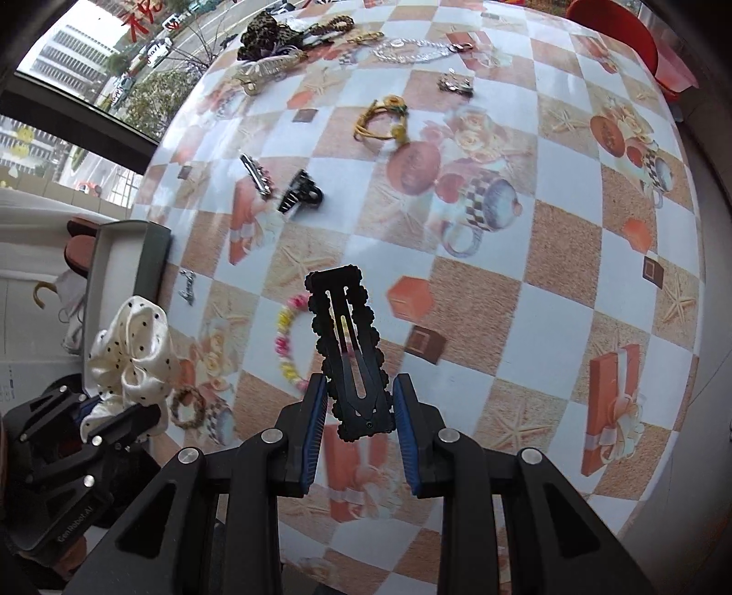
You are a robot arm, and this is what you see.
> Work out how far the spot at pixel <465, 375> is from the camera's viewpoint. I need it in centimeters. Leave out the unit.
17.6
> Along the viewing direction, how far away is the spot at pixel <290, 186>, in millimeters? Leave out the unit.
211
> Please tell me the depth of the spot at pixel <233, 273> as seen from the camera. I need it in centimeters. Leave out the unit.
24.1
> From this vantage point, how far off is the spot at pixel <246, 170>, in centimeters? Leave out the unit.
25.0
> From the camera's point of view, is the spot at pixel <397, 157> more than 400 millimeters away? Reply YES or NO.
NO
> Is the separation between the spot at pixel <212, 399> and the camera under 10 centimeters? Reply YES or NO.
NO
